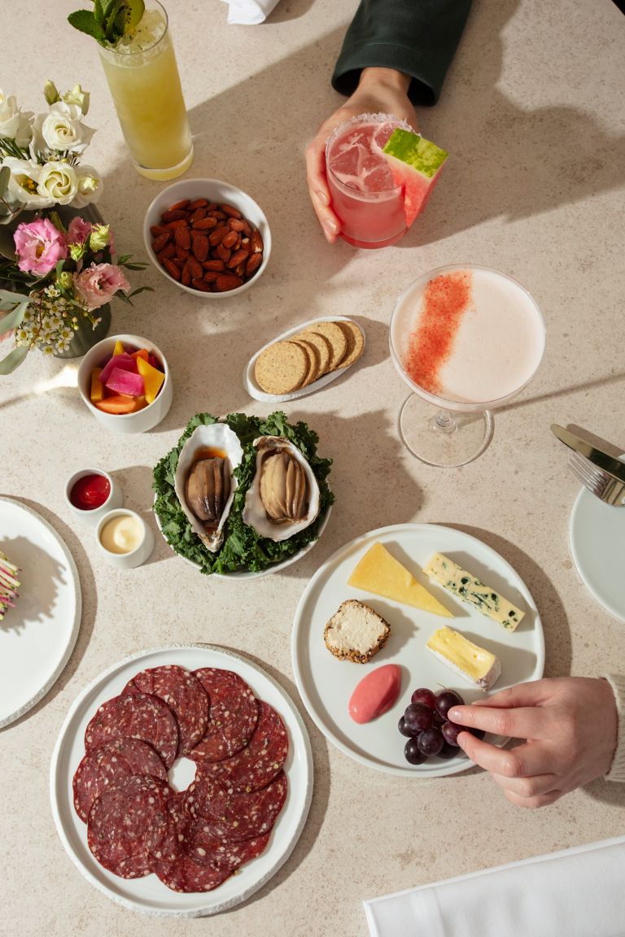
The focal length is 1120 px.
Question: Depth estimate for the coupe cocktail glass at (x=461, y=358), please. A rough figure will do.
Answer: The distance between the lens and the coupe cocktail glass at (x=461, y=358) is 82 cm.

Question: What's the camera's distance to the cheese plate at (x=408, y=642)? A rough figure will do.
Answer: The distance from the camera to the cheese plate at (x=408, y=642) comes out to 89 cm.

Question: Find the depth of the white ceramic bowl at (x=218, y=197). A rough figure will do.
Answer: Looking through the camera, the white ceramic bowl at (x=218, y=197) is about 97 cm away.

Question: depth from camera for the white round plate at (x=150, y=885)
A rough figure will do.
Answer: The distance from the camera to the white round plate at (x=150, y=885) comes out to 85 cm.

